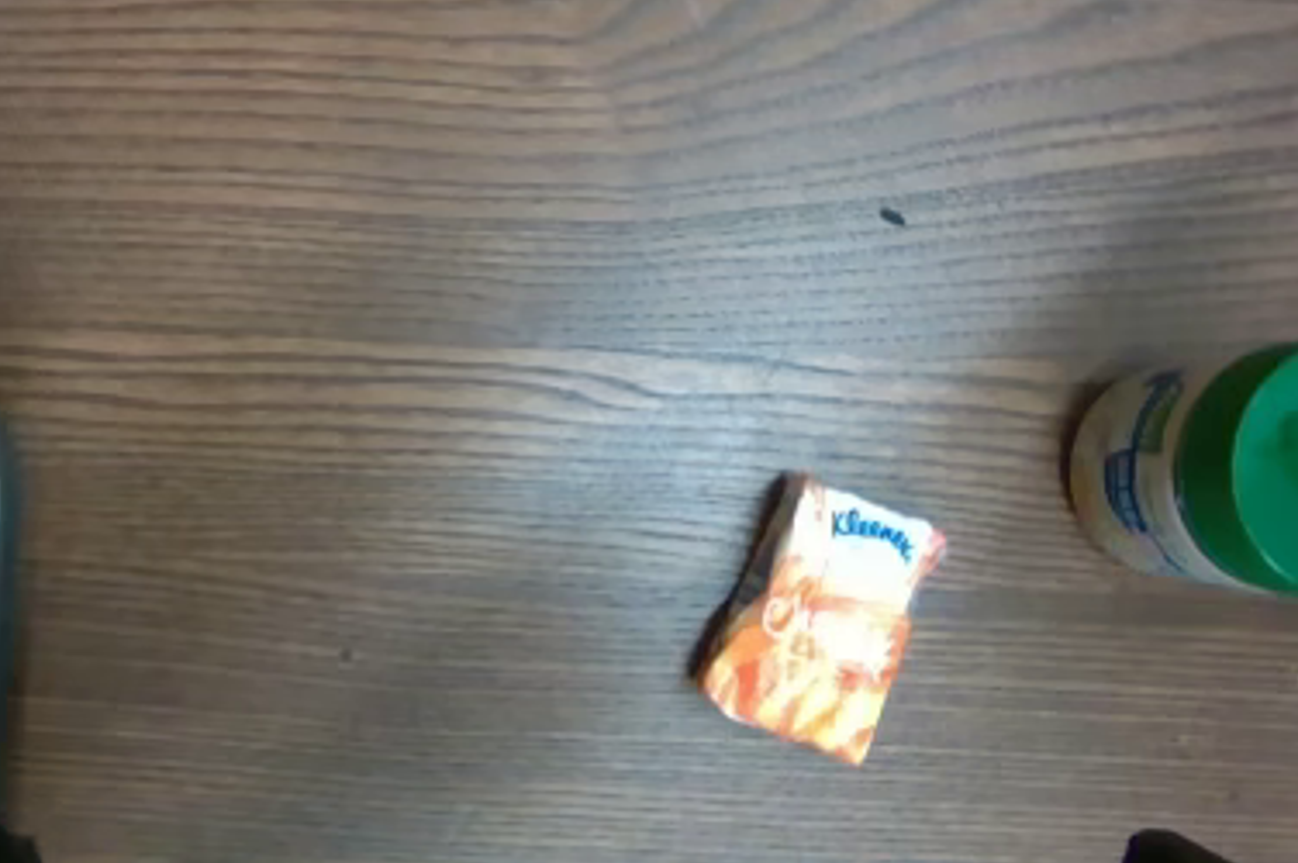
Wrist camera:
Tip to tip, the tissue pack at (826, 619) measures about 7.3 cm.
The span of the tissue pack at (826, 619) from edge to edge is 5.2 cm.
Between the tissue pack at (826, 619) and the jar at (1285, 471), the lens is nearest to the jar.
